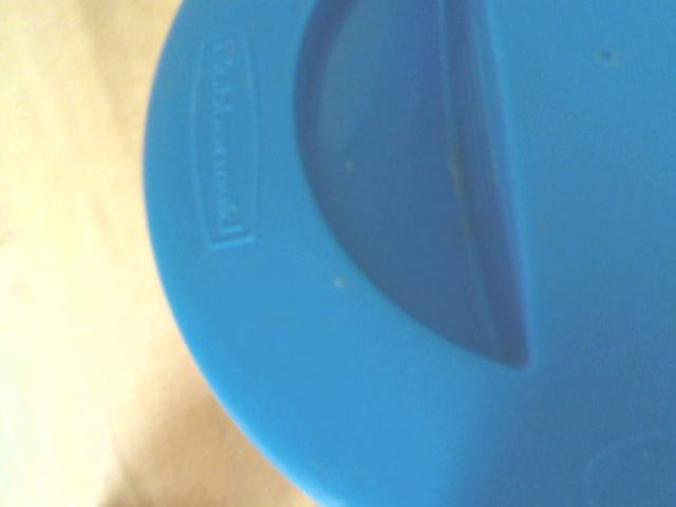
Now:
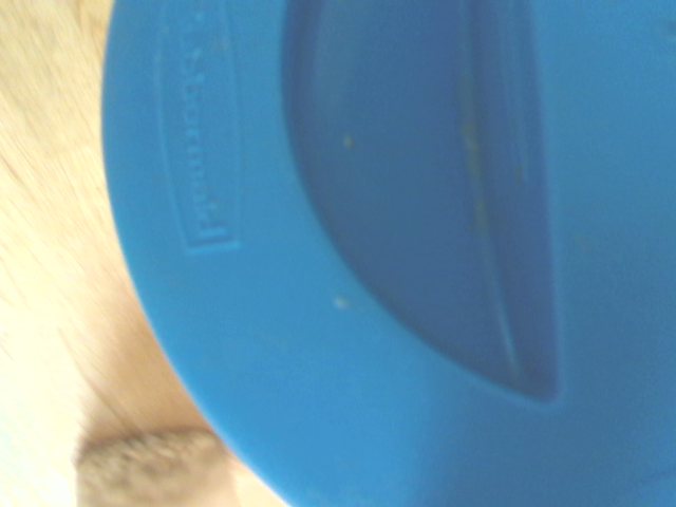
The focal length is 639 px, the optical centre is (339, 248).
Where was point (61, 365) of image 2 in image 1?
[95, 437]
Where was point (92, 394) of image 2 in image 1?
[120, 474]
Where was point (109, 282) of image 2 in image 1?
[170, 356]
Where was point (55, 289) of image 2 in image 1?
[111, 355]
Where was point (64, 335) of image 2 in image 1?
[107, 405]
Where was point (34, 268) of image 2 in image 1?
[94, 328]
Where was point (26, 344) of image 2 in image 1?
[64, 408]
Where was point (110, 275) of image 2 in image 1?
[173, 348]
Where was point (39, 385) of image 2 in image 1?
[65, 453]
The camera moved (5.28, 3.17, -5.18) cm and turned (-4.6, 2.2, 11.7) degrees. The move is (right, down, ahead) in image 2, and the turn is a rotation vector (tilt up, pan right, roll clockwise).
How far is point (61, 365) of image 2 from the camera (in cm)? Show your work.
Same point in image 1: (95, 437)
Lens distortion: small
With the camera's turn undone = (95, 437) rotated by (4.6, -2.2, -11.7) degrees = (111, 432)
Disparity in y = 432 - 365 = 67 px
Pixels from centre = 432 - 248 = 184 px
Depth = (focal length × move down - pixels from centre × move ahead) / disparity = (639 × 3.17 - 184 × (-5.18)) / 67 = (2025.63 - (-953.12)) / 67 = 2978.75 / 67 = 44.5 cm
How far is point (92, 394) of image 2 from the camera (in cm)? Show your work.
Same point in image 1: (120, 474)
Lens distortion: small
With the camera's turn undone = (120, 474) rotated by (4.6, -2.2, -11.7) degrees = (144, 462)
Disparity in y = 462 - 394 = 68 px
Pixels from centre = 462 - 248 = 214 px
Depth = (focal length × move down - pixels from centre × move ahead) / disparity = (639 × 3.17 - 214 × (-5.18)) / 68 = (2025.63 - (-1108.52)) / 68 = 3134.15 / 68 = 46.1 cm
